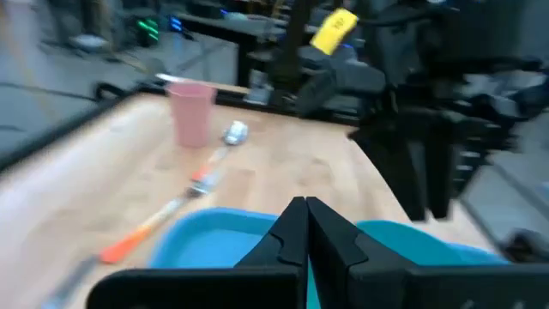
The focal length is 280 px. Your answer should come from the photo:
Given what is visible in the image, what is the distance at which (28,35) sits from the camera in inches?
157.60

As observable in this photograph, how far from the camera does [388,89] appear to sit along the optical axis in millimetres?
187

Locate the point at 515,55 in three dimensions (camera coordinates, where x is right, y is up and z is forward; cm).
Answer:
(13.7, 5.9, 15.7)

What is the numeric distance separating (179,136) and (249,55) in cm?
71.0

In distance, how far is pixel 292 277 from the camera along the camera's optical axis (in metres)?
0.04

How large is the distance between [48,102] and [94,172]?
2.88 metres

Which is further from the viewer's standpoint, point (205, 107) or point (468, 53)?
point (205, 107)

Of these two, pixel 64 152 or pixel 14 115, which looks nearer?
pixel 64 152

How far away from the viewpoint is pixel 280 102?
741 millimetres

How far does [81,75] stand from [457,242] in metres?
3.92

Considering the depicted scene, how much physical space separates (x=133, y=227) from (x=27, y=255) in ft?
0.34

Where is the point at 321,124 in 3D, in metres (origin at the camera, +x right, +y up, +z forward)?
(0.114, 0.086, 0.712)

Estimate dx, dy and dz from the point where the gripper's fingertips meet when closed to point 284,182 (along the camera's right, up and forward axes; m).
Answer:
(0.003, -0.023, 0.366)

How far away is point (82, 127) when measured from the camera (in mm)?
541

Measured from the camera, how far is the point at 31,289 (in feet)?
0.88

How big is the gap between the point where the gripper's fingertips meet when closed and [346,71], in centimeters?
9.2

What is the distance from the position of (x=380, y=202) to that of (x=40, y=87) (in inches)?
139.49

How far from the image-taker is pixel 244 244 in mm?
347

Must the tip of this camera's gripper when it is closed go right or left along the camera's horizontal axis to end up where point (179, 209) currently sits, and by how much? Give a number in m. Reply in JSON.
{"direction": "left", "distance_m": 0.146}

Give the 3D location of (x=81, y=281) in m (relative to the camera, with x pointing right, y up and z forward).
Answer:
(-0.199, -0.126, 0.280)

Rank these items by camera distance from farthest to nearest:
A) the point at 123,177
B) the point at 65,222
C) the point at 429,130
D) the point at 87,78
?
the point at 87,78
the point at 123,177
the point at 65,222
the point at 429,130

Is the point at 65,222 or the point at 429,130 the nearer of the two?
the point at 429,130

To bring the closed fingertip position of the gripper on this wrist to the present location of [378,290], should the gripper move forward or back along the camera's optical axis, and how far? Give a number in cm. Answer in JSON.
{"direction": "back", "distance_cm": 6.4}

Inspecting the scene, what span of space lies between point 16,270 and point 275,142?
0.43 m

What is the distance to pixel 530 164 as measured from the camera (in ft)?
8.04

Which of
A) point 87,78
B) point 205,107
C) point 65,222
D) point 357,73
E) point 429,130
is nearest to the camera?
point 357,73

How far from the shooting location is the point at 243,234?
0.36 metres
